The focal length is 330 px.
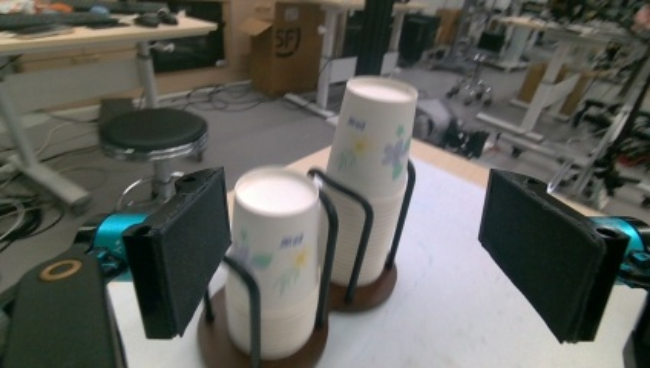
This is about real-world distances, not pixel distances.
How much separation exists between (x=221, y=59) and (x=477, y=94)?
222.8cm

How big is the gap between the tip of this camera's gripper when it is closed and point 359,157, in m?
0.14

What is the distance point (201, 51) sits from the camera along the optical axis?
2.40 metres

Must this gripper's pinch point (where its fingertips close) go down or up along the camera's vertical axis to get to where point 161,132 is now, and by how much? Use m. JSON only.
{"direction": "up", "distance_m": 0.163}

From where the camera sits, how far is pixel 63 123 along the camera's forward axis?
1.86 metres

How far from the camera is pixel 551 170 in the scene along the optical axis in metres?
1.94

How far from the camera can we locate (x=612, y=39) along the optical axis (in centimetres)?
114.4

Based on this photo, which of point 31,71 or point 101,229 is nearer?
point 101,229

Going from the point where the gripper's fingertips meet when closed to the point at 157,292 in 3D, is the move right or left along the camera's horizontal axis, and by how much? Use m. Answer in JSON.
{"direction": "left", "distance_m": 0.044}

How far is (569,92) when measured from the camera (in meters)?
2.77

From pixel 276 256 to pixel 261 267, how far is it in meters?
0.01

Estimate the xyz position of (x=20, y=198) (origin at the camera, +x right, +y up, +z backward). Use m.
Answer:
(-1.204, -0.058, -1.305)

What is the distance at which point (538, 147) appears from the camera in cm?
211.6

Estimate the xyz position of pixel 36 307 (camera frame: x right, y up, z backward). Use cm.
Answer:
(-4.6, -2.0, -5.3)

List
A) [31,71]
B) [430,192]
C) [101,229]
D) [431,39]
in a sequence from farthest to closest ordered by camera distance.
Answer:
[431,39]
[31,71]
[430,192]
[101,229]

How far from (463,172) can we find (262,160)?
1.34 m

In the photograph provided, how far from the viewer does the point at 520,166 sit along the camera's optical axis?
1964 mm

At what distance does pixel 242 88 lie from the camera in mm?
2672

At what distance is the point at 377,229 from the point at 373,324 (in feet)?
0.30

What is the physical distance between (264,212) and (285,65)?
244.9 centimetres

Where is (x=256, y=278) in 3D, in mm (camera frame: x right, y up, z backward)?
(-43, -59, -209)

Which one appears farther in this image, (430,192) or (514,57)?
(514,57)

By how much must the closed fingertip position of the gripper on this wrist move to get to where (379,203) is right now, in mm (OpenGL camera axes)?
(33, -8, -151)

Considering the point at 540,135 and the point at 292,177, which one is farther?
the point at 540,135

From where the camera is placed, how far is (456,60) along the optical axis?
3.74 metres

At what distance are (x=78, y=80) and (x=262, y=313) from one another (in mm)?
1692

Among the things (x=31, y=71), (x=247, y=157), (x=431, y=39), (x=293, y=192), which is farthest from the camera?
(x=431, y=39)
